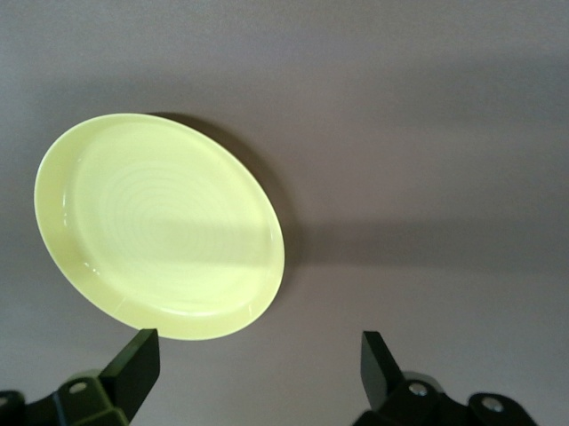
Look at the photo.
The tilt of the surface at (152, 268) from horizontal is 1°.
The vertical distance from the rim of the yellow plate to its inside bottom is 1.7 cm.
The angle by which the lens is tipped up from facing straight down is 28°.
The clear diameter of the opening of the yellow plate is 17.7 cm.
